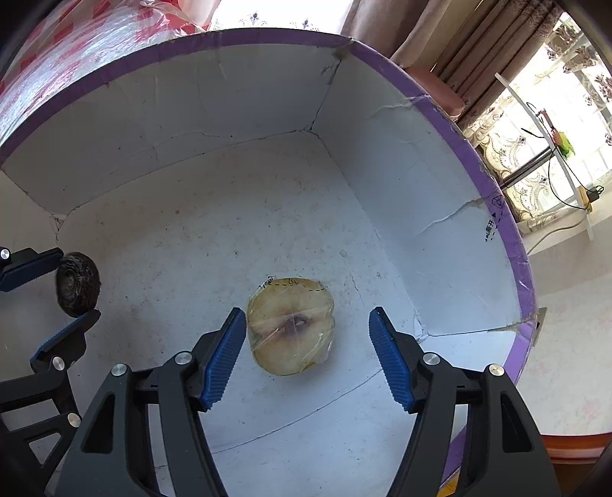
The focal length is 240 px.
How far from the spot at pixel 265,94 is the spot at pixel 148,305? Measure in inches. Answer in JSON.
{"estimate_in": 7.3}
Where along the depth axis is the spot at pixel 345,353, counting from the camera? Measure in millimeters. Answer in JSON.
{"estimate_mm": 167}
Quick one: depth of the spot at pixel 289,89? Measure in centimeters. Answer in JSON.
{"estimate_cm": 16.2}
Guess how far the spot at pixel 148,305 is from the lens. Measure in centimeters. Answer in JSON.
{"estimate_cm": 14.0}
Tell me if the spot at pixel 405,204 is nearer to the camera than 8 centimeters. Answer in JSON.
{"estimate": false}
